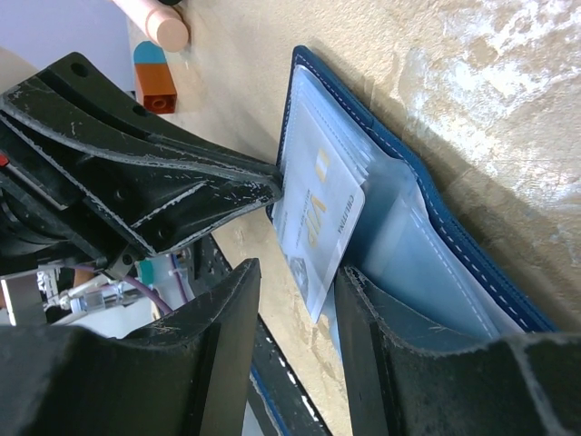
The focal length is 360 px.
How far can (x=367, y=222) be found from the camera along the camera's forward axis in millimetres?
118

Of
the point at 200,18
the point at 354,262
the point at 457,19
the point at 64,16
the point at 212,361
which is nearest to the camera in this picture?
the point at 212,361

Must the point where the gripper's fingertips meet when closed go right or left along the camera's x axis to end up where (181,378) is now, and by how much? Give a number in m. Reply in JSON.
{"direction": "left", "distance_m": 0.016}

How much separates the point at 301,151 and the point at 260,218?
0.098 m

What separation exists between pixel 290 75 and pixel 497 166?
109 mm

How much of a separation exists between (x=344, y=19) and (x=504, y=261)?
100 mm

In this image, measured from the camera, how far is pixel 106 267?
18.4 centimetres

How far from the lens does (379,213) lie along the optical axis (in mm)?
113

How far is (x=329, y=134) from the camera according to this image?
12.2cm

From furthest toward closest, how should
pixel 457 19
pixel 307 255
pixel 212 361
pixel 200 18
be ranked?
pixel 200 18
pixel 307 255
pixel 457 19
pixel 212 361

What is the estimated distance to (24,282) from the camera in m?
1.108

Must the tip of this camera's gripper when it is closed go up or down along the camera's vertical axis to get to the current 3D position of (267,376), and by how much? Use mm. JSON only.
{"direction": "down", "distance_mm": 104}

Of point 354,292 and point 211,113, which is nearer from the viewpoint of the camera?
point 354,292

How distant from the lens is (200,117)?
300 mm

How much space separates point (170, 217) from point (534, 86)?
167 mm

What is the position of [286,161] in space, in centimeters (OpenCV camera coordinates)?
(-0.5, -2.9, 16.5)

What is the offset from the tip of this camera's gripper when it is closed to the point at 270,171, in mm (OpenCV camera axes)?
(-12, -43, 21)

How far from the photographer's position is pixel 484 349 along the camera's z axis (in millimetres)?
36

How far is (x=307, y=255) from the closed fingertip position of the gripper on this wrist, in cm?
1.2

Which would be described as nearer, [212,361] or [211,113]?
[212,361]

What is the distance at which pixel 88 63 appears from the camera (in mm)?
172

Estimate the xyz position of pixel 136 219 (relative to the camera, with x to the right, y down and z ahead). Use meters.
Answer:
(-0.082, -0.002, 0.182)

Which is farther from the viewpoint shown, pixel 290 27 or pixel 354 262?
pixel 290 27

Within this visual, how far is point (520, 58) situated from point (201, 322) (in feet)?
0.317

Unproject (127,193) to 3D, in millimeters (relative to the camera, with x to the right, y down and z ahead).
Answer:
(-87, -16, 181)

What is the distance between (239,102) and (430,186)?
158 millimetres

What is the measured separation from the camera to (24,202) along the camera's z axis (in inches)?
6.46
